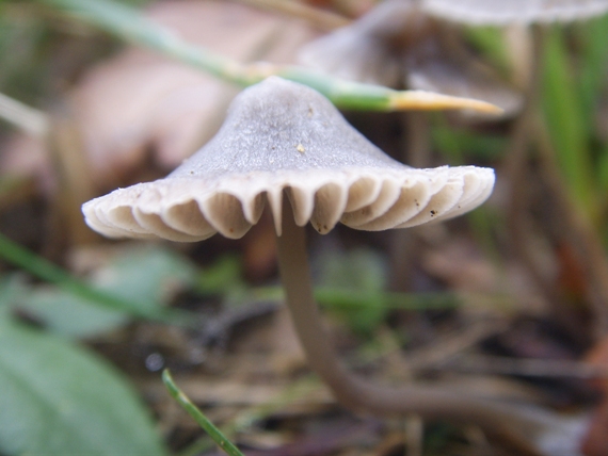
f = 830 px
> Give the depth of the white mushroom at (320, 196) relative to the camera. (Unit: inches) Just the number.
2.4
